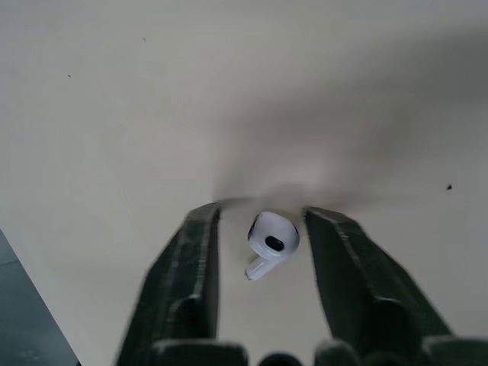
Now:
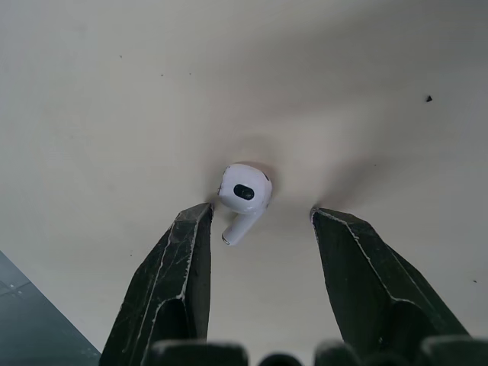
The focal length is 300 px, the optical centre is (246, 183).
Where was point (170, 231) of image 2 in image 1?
on the gripper
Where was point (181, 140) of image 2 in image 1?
[208, 170]
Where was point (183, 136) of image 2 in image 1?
[211, 166]
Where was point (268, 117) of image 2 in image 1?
[295, 163]
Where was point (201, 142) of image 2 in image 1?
[227, 175]
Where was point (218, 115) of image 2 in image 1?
[249, 154]
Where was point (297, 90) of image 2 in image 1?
[328, 144]
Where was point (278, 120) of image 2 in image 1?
[304, 168]
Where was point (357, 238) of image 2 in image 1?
on the gripper
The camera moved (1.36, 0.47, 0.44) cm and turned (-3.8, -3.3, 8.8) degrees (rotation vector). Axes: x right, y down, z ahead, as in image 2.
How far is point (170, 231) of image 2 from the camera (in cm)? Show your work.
In image 1: it moves with the camera, so can't triangulate
Depth: about 7.8 cm
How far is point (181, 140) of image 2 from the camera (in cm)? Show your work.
In image 1: (208, 170)
Lens distortion: small
With the camera's turn undone = (208, 170) rotated by (3.8, 3.3, -8.8) degrees = (222, 155)
Disparity in x = 222 - 181 = 41 px
Pixels from centre = 222 - 246 = -24 px
Depth = (focal length * move right - pixels from centre * move ahead) / disparity = (300 * 1.36 - (-24) * 0.44) / 41 = (408 - (-10.56)) / 41 = 418.56 / 41 = 10.2 cm
